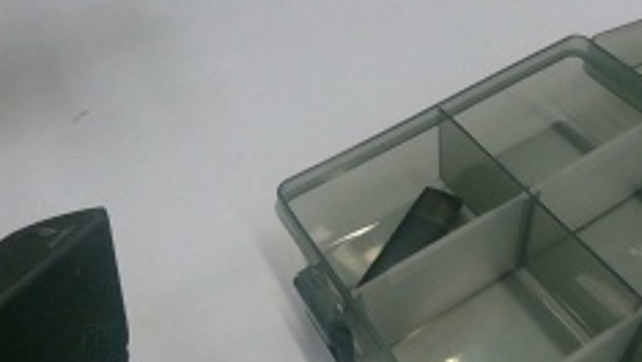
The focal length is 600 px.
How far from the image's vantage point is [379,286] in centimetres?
16.6

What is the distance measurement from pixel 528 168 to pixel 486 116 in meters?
0.03

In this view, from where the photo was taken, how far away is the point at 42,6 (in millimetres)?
376

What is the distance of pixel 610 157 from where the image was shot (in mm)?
188

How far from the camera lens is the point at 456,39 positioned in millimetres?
296

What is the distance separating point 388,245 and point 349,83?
4.10 inches

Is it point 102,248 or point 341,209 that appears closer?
point 102,248

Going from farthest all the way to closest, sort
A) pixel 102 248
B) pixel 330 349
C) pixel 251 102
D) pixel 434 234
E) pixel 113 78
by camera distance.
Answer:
1. pixel 113 78
2. pixel 251 102
3. pixel 434 234
4. pixel 330 349
5. pixel 102 248

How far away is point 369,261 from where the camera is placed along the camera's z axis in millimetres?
220

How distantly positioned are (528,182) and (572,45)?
0.05 m

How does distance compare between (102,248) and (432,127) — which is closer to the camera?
(102,248)

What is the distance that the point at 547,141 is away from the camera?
0.760ft

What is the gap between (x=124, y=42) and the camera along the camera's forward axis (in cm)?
34.0

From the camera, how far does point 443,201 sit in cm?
22.1

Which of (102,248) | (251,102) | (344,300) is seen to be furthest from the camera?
(251,102)

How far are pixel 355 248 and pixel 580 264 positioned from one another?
84 mm

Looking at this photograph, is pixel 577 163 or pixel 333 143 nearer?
pixel 577 163

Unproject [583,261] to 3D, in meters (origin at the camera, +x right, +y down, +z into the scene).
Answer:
(0.076, 0.023, 0.166)

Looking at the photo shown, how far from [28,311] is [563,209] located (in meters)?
0.17

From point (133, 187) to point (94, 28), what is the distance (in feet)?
0.43

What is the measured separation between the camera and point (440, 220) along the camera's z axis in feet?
0.70

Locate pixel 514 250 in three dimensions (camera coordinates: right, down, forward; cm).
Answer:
(6.5, 2.3, 19.4)

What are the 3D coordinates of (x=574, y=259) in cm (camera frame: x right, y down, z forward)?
(7.6, 2.3, 17.0)
